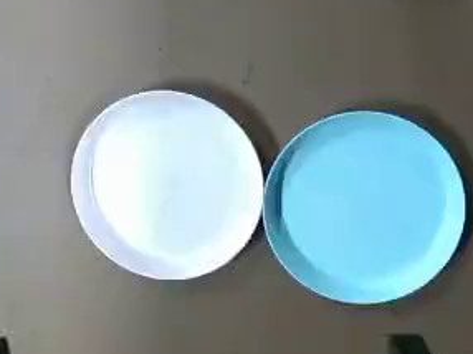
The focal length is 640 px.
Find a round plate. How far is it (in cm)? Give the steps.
Location: (166, 181)
Endpoints: (71, 184), (262, 184)
Size in pixels = 262 − 71 = 191 px
Physical size ≈ 18.2 cm
Distance = focal length × physical size ÷ size in pixels = 640 × 18.2 ÷ 191 = 61.0 cm
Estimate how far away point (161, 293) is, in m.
0.640
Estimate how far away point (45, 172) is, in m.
0.632
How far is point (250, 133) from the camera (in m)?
0.602
